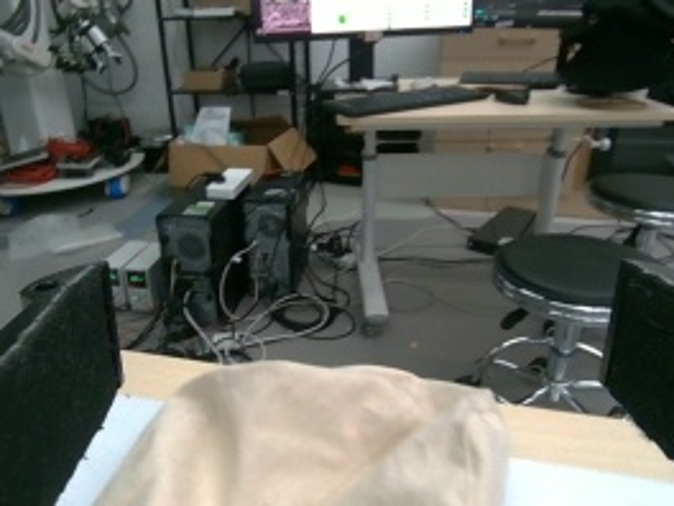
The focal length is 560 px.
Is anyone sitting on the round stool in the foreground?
No, it's empty.
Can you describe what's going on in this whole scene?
A gripper with two dark jaws is positioned over a table, with a piece of beige fabric between them. Behind it is a cluttered lab or workshop with computer towers, tangled cables, an open cardboard box and round black stools. A desk with a monitor and keyboard stands further back, and robotic equipment is visible at the upper left.
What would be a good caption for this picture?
A gripper's view of beige fabric on a table in a cable-strewn lab.
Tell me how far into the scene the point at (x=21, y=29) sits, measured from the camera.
Its depth is about 2.43 metres.
